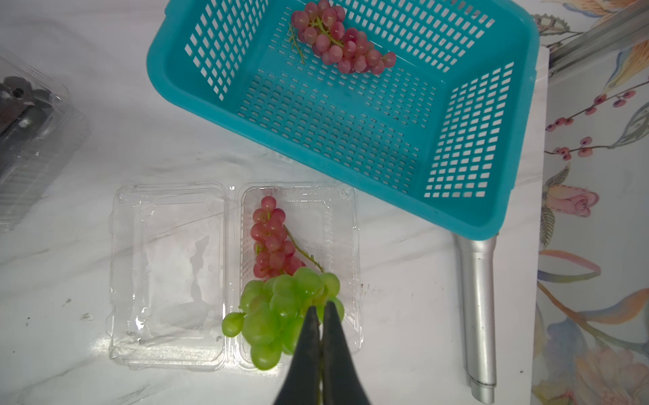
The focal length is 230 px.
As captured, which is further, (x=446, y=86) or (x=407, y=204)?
(x=446, y=86)

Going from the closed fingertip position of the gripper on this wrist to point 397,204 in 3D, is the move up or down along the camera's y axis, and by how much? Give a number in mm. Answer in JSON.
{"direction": "up", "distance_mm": 42}

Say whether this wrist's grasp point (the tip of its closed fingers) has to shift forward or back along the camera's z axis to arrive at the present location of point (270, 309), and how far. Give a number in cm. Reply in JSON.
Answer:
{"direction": "forward", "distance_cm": 3.1}

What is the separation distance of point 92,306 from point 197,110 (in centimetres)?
23.2

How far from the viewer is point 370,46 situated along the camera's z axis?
314 mm

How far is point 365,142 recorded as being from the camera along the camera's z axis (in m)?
0.33

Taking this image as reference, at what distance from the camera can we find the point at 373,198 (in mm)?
321

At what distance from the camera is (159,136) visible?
0.901 ft

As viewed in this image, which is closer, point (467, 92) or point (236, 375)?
point (236, 375)

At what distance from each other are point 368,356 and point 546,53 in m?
0.59

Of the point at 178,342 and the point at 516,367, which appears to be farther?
the point at 516,367

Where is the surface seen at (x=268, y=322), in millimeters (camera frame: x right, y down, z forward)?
(-26, 63, 120)

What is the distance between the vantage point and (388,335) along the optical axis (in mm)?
302

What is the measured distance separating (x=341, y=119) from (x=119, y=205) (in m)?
0.29

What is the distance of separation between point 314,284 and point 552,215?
507 millimetres

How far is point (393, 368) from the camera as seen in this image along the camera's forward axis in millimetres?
299

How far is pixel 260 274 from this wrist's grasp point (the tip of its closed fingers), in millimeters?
165

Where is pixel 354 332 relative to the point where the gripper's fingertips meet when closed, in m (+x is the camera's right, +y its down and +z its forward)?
(0.047, 0.116, 0.199)

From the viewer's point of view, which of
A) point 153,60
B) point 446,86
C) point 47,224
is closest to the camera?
point 153,60

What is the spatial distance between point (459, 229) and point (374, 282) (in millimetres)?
130

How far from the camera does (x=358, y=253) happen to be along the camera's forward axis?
0.31 meters

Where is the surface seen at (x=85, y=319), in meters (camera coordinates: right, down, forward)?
(-0.245, 0.123, 0.240)

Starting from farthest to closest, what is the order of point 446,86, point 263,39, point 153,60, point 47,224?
point 446,86 > point 263,39 > point 47,224 > point 153,60

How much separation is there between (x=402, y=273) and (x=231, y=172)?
263 millimetres

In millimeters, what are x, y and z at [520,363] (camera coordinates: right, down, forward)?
(302, 235, 337)

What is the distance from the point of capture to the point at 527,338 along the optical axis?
34.4 centimetres

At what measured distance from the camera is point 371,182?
21.0 cm
